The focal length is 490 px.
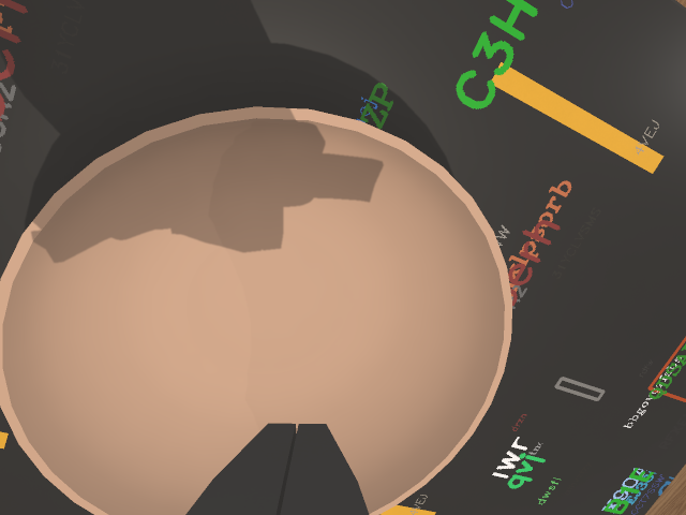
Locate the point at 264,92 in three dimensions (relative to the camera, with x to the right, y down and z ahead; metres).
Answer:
(-0.029, -0.060, 0.176)

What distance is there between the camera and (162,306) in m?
0.194

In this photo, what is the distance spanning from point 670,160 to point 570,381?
12.0cm

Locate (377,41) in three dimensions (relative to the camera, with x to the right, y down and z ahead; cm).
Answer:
(1.3, -7.9, 17.7)

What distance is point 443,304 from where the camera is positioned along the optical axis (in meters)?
0.199

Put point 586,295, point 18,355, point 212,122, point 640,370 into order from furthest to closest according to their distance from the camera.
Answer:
point 640,370 > point 586,295 > point 18,355 > point 212,122

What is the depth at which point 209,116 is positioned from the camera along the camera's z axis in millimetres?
129

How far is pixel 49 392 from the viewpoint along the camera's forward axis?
165 mm

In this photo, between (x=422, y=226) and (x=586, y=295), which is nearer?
(x=422, y=226)

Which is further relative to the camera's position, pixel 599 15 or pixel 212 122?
pixel 599 15

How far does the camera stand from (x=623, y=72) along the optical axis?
20.0 centimetres

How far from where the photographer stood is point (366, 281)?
0.681 ft

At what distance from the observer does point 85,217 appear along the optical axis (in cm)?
15.0

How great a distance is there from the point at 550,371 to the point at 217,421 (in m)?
0.170

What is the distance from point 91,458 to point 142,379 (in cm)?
3.3

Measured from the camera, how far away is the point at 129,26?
0.160 meters

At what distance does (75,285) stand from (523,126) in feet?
0.592
